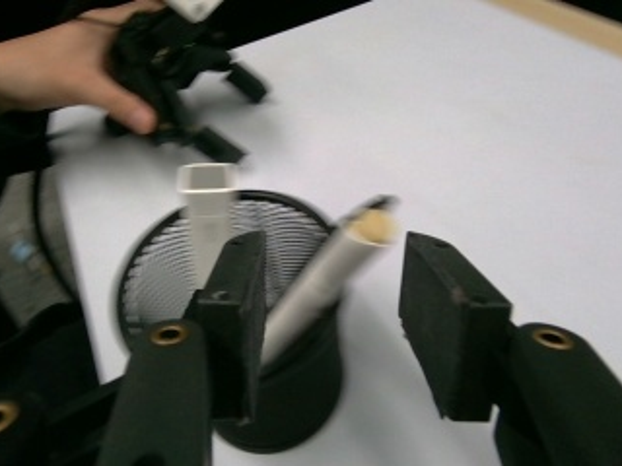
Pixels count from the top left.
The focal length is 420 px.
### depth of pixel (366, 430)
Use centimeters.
21.1 centimeters

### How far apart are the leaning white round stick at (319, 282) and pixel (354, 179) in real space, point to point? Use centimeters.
20.0 centimeters

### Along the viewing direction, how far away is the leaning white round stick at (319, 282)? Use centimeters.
13.5 centimeters

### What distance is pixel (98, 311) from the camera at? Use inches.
10.5 inches

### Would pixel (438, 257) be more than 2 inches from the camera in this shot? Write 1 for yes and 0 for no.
1

